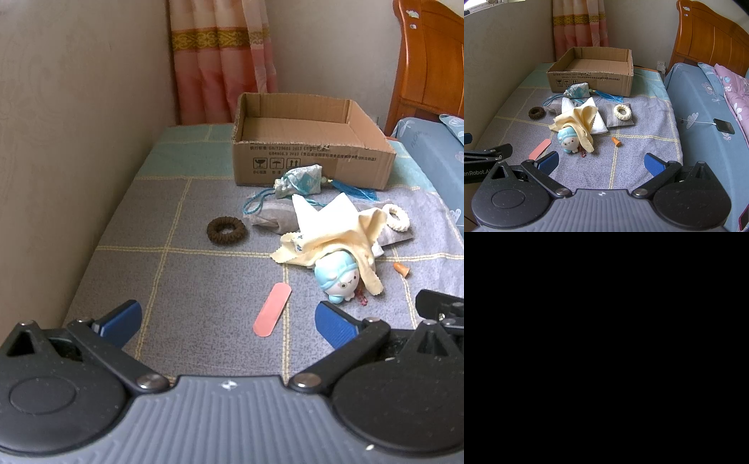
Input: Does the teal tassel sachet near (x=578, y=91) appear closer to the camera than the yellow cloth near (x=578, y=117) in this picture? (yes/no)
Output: no
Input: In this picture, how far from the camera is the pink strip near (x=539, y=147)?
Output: Its depth is about 278 mm.
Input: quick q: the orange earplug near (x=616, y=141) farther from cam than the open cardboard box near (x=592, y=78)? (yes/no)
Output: no
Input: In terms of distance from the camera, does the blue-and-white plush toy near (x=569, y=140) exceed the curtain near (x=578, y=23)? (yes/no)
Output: no
